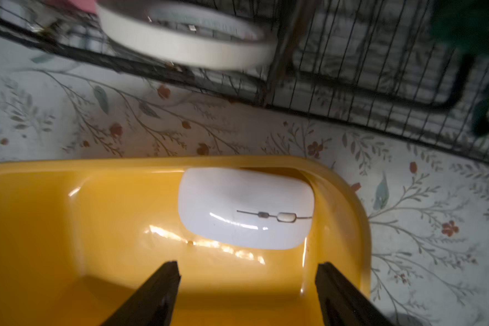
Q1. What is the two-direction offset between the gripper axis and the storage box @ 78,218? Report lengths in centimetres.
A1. 15.9 centimetres left / 3.1 centimetres down.

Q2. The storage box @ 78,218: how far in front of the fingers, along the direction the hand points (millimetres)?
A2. 67 millimetres.

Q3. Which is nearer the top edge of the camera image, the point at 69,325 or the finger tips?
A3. The finger tips.

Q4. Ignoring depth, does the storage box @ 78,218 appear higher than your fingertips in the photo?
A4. Yes.

